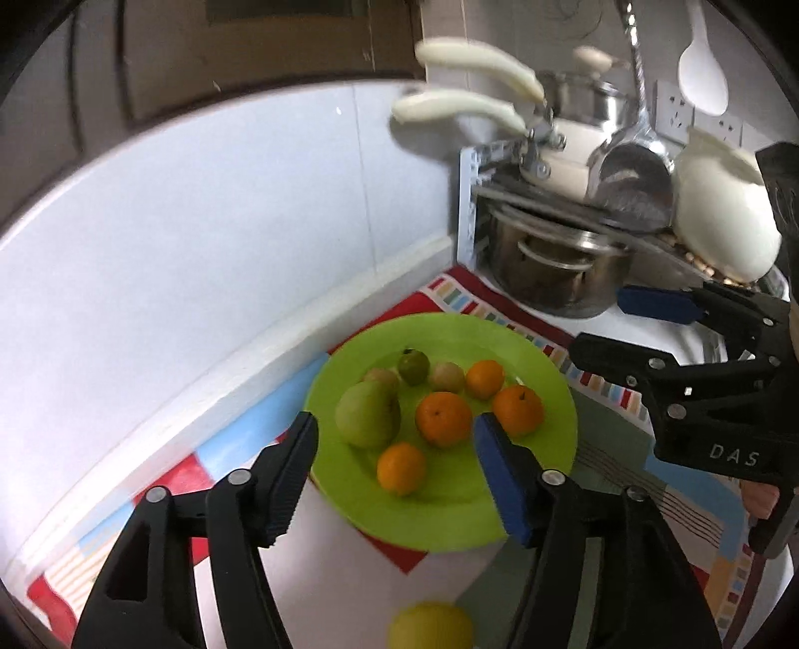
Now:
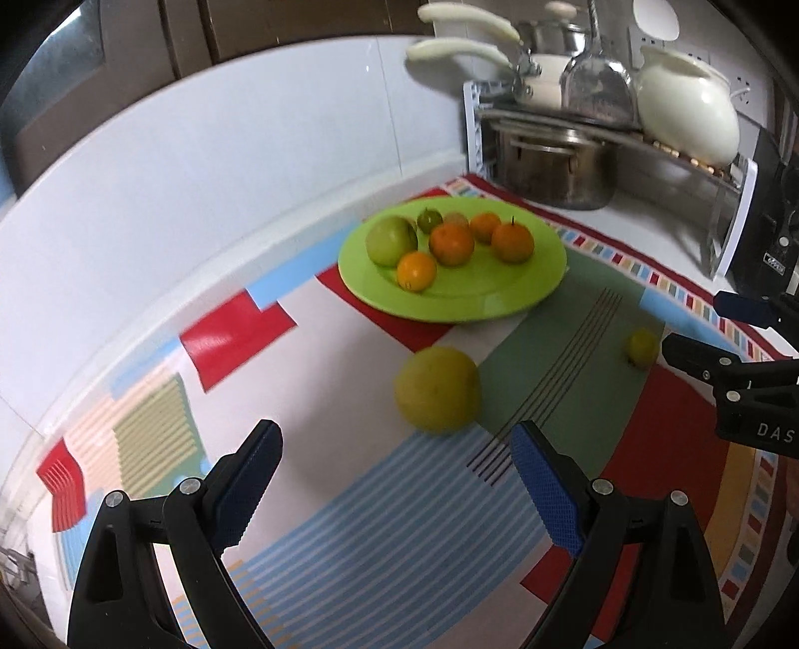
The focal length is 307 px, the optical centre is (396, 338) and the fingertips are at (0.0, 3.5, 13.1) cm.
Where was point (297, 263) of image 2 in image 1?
[255, 417]
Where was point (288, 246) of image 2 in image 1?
[239, 397]
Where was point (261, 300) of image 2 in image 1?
[214, 465]
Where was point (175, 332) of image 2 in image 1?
[127, 497]
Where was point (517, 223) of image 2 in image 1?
[525, 388]
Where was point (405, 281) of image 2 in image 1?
[389, 487]
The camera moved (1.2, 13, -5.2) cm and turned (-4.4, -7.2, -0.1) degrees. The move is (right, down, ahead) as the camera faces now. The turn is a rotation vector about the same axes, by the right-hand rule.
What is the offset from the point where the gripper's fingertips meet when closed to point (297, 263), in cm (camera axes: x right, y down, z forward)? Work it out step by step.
Same point in image 1: (255, 417)
Lens distortion: too large to triangulate
Estimated depth ≈ 31.0 cm
Right of the camera ≈ -10.5 cm
Down from the camera ≈ -8.1 cm
Offset = (right, down, depth) − fingertips = (-10.5, -8.1, 31.0) − (0.0, 3.5, 13.1) = (-10.5, -11.6, 17.9) cm
Between the fingers? no
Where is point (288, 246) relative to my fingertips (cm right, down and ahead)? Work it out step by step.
Same point in image 1: (239, 397)
Lens distortion: too large to triangulate
Estimated depth ≈ 30.5 cm
Right of the camera ≈ -11.6 cm
Down from the camera ≈ -9.9 cm
Offset = (right, down, depth) − fingertips = (-11.6, -9.9, 30.5) − (0.0, 3.5, 13.1) = (-11.6, -13.4, 17.4) cm
Between the fingers? no
